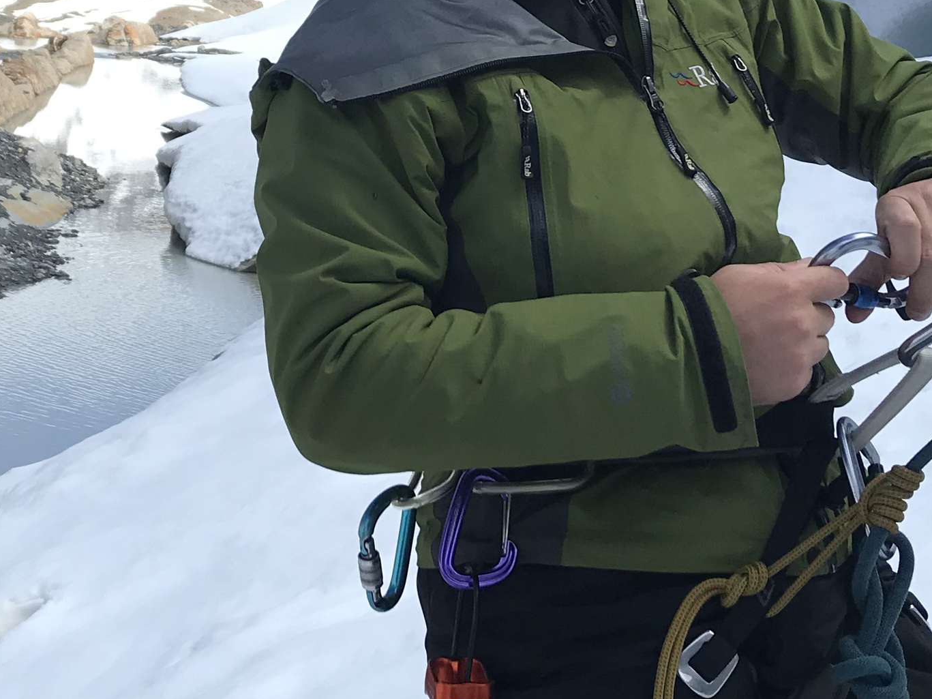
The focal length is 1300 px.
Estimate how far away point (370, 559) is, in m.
1.529
